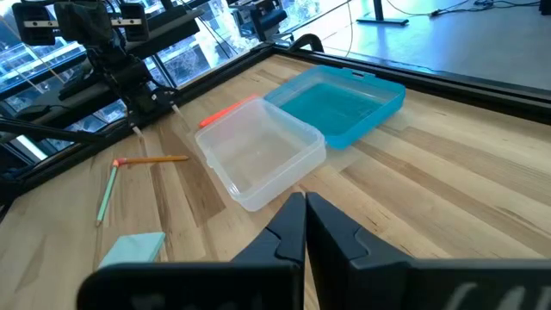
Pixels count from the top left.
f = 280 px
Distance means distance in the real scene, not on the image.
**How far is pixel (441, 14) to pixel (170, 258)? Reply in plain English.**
Straight-line distance, pixel (441, 14) to pixel (170, 258): 358.1 cm.

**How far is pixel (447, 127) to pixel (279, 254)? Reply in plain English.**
Straight-line distance, pixel (447, 127) to pixel (279, 254): 34.4 cm.

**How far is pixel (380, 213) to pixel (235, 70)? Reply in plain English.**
Straight-line distance, pixel (380, 213) to pixel (235, 70): 61.4 cm.

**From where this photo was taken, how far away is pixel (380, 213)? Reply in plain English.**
The depth of pixel (380, 213) is 27.9 cm.

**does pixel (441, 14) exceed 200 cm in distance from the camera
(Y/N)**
Y

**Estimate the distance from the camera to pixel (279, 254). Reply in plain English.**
The image puts pixel (279, 254) at a depth of 6.0 cm.

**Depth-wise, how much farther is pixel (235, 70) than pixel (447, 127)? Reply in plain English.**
The range offset of pixel (235, 70) beyond pixel (447, 127) is 43.7 cm.

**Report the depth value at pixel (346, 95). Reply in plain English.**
Along the camera's viewing axis, pixel (346, 95) is 46.4 cm out.

